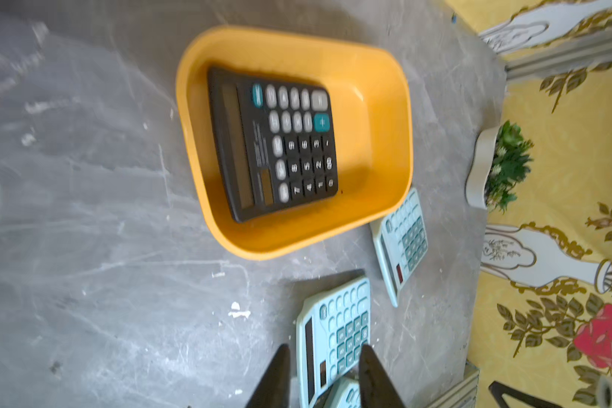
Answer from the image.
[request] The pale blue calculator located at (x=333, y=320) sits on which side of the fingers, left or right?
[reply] Right.
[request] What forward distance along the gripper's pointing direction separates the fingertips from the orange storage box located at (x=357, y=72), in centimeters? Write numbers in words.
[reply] Twenty-seven centimetres.
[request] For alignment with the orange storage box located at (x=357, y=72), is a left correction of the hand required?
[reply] No.
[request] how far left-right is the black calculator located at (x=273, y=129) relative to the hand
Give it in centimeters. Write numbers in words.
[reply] Left five centimetres.
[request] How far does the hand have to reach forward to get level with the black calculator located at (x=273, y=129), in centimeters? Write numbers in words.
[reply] Nineteen centimetres.
